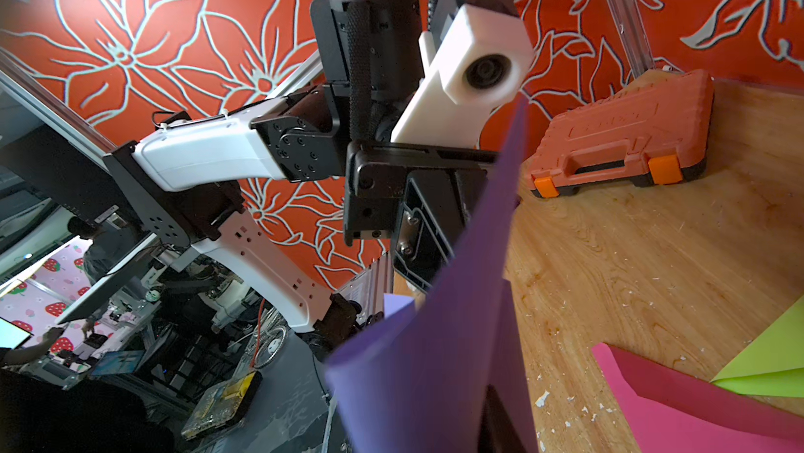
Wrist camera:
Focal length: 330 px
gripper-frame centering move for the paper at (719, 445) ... right by 22 centimeters / down by 19 centimeters
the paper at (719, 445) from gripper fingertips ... 30 centimeters
